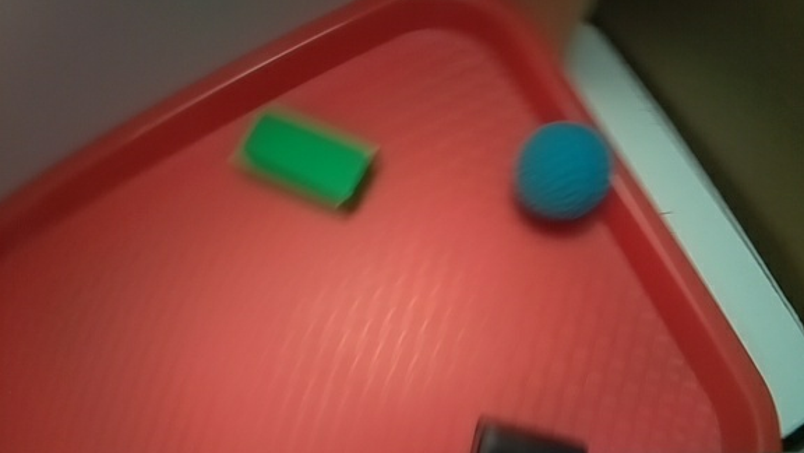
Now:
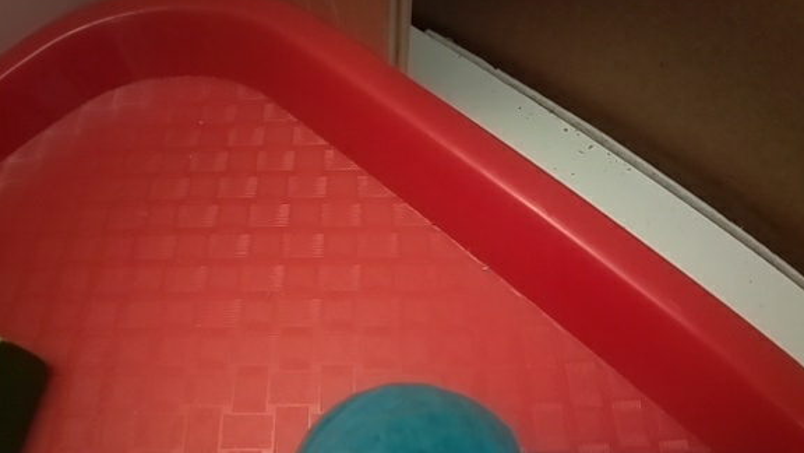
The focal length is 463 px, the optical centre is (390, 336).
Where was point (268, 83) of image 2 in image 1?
[460, 48]
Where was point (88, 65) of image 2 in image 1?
[368, 17]
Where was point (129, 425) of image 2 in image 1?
[371, 204]
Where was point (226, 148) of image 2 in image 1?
[432, 82]
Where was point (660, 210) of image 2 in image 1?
[652, 165]
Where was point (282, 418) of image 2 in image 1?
[434, 216]
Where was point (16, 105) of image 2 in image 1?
[329, 33]
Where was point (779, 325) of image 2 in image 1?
[691, 241]
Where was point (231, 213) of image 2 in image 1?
[428, 118]
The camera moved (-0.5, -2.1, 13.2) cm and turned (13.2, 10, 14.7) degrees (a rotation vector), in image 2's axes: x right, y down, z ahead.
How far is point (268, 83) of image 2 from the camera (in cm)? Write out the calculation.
Same point in image 1: (460, 48)
Lens distortion: too large to triangulate
Depth by eye ≈ 12.1 cm
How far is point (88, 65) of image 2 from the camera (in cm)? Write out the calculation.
Same point in image 1: (368, 17)
Lens distortion: too large to triangulate
Depth by eye ≈ 11.7 cm
